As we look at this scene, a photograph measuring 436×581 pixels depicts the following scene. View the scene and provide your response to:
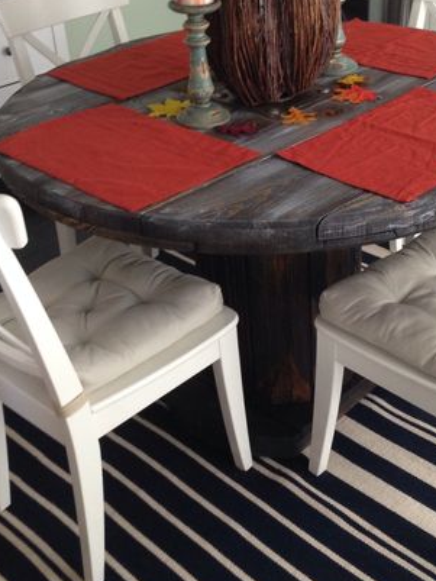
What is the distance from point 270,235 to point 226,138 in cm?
34

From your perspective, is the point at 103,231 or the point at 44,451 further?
the point at 44,451

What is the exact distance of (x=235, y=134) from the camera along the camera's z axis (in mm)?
1614

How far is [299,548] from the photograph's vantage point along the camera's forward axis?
174 cm

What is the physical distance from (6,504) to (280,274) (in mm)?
781

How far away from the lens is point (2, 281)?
1.30m

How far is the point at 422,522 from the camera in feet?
5.81

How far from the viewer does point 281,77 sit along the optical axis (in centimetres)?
163

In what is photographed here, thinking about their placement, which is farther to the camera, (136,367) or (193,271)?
(193,271)

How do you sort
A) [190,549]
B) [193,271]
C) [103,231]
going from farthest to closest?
[193,271], [190,549], [103,231]

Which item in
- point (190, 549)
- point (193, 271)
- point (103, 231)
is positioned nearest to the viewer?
point (103, 231)

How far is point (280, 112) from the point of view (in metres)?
1.69

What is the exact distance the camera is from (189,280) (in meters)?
1.71

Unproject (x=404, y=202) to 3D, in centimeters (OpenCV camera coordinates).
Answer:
(30, -14, 135)

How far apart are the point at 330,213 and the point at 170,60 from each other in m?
0.85

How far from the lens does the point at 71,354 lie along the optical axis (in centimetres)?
154

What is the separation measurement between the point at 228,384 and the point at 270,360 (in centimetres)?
27

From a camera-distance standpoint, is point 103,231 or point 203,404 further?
point 203,404

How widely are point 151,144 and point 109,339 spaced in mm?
377

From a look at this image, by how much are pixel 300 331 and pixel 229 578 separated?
1.85ft

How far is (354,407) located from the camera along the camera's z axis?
2078 mm

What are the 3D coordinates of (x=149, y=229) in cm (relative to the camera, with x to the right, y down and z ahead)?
(-11, -10, 138)

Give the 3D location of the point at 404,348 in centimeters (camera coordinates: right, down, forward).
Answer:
(34, 11, 152)
